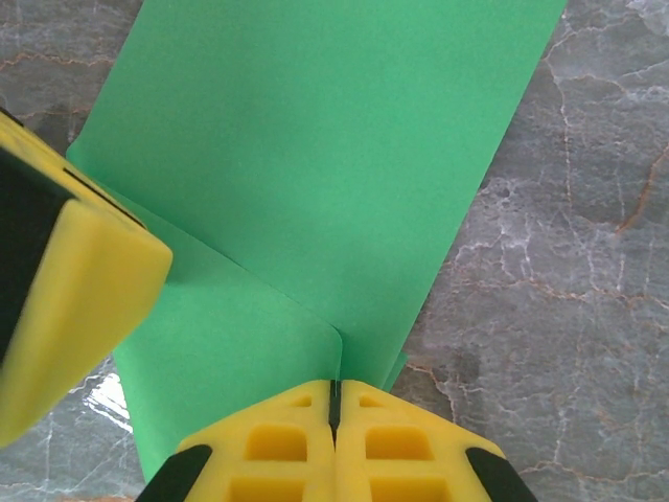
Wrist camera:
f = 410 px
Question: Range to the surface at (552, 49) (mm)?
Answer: I'd estimate 96 millimetres.

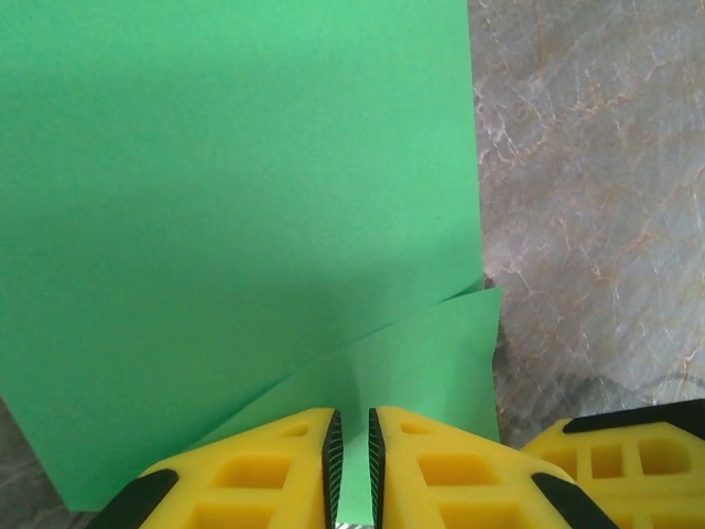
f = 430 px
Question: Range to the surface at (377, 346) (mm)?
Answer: I'd estimate 97 millimetres.

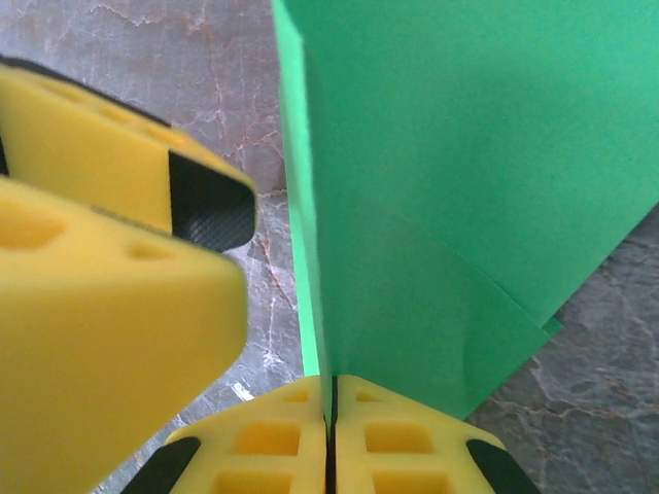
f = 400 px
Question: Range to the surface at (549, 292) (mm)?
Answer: I'd estimate 75 millimetres.

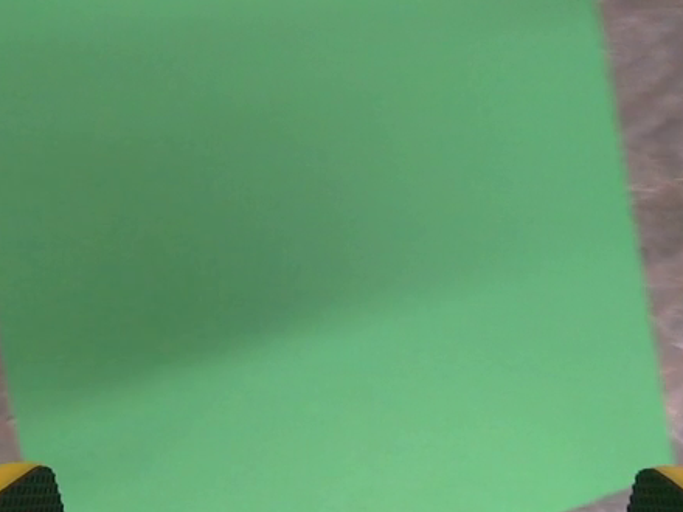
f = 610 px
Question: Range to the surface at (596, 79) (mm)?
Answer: I'd estimate 200 millimetres.

